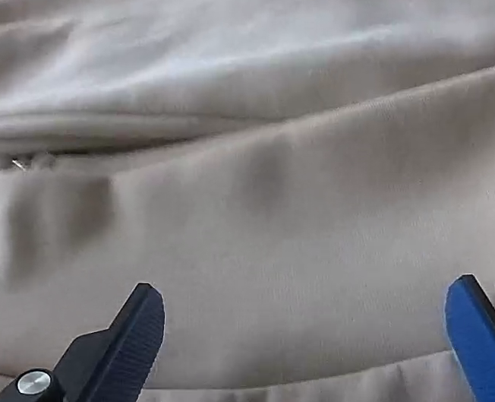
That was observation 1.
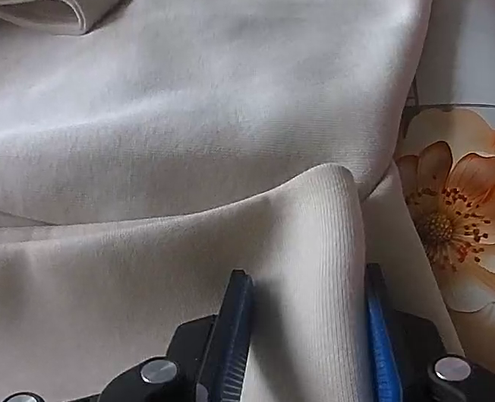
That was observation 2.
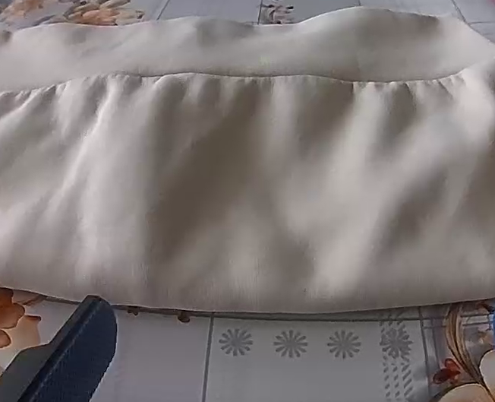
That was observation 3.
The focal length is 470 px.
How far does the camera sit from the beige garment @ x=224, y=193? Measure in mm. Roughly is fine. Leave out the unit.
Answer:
236
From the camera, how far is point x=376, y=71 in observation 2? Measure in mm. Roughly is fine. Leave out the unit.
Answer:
161
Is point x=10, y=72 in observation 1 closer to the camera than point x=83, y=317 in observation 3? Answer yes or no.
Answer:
no
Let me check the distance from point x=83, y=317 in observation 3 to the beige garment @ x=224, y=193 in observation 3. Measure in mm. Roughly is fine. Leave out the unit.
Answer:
140
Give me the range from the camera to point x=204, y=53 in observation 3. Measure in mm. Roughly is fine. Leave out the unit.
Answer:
302
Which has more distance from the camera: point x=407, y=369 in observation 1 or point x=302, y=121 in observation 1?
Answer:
point x=302, y=121 in observation 1
